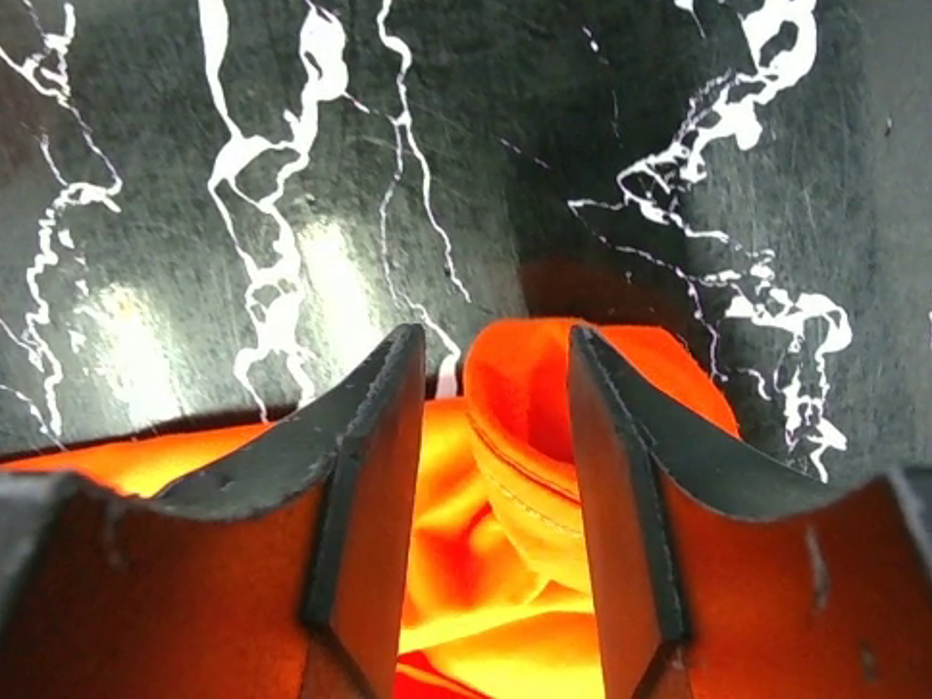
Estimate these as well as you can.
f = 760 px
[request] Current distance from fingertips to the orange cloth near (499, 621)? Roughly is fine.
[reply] Looks like 9 cm.
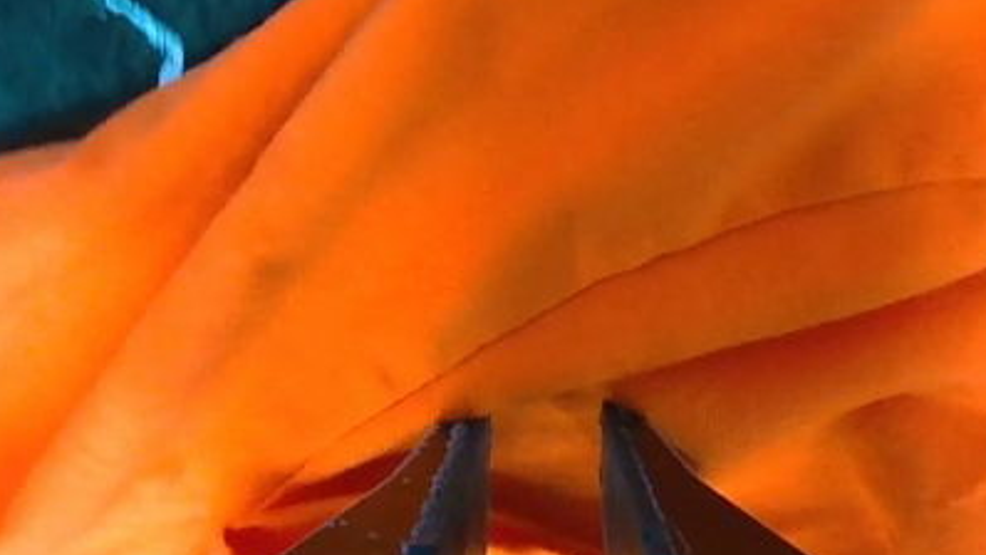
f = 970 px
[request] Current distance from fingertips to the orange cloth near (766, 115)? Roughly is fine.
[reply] Looks like 6 cm.
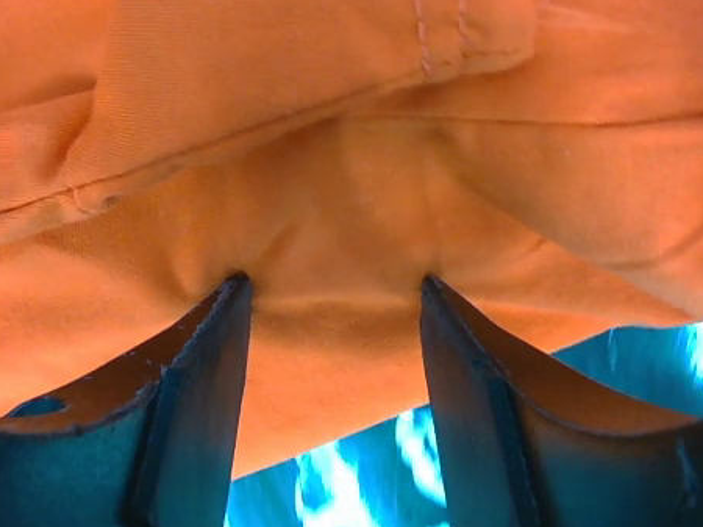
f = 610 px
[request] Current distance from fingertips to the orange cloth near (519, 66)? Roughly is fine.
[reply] Looks like 7 cm.
